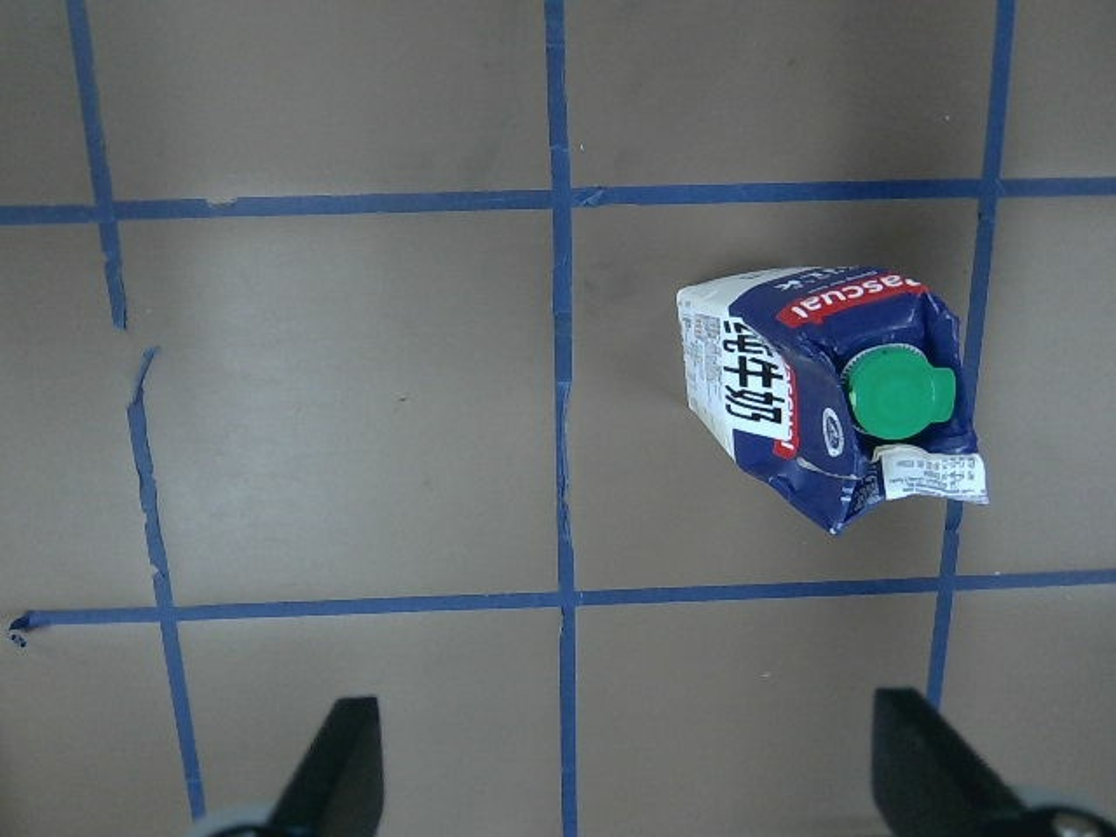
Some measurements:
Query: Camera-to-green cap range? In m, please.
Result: 0.28
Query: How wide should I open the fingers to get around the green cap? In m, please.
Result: 0.04
